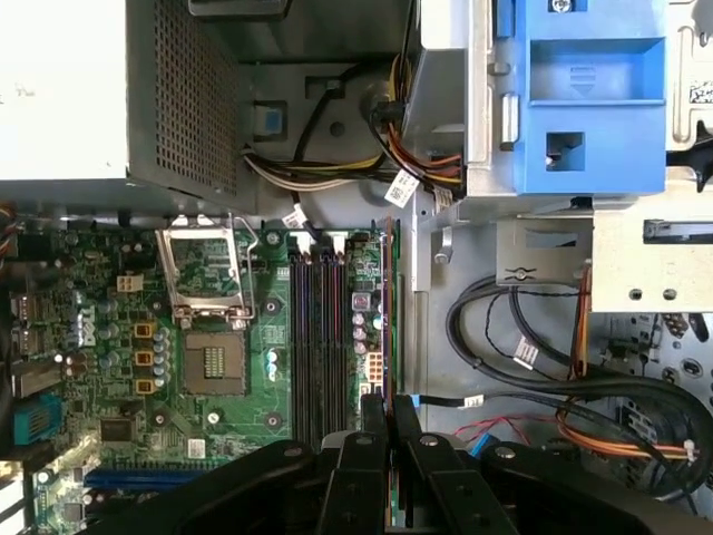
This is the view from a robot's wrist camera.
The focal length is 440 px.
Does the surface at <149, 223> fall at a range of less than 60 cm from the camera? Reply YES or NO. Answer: YES
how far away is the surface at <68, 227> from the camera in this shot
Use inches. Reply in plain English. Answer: The surface at <68, 227> appears at a camera distance of 11.4 in.
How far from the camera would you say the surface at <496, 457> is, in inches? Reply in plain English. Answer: In camera coordinates, the surface at <496, 457> has a depth of 4.1 in.
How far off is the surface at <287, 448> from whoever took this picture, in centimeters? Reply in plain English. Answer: The camera sees the surface at <287, 448> at a depth of 10.7 cm.
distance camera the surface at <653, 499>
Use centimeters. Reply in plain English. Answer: The distance between the lens and the surface at <653, 499> is 8.4 cm.
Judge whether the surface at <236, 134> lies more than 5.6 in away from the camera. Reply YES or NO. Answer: YES
